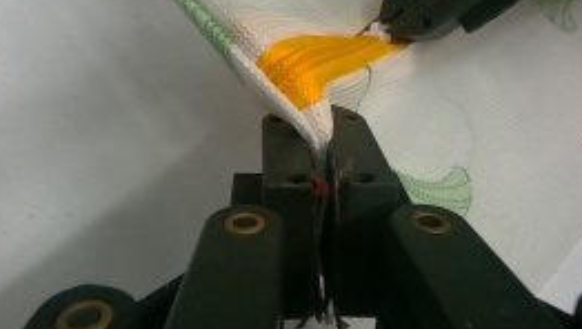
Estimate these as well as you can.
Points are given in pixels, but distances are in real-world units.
Q1. How far is point (414, 30) from point (114, 210)?
A1. Straight line: 11.6 centimeters.

Q2. Point (114, 210) vs point (309, 36): is the first one nearer the camera? Return a boolean.
A2. true

Q3. Estimate the camera's range to point (500, 216).
A3. Roughly 17.5 centimeters.

Q4. How far away does point (329, 201) sit from the point where this was shot?
A4. Roughly 8.8 centimeters.

Q5. which of point (574, 112) and point (334, 301) does the camera see from farther away
A5. Point (574, 112) is deeper.

Q6. Depth of point (414, 30) from the viewer?
A6. Its depth is about 16.9 centimeters.

Q7. How much distance lies between point (500, 216) and point (574, 112), point to point?
A7. 6.7 centimeters or so.

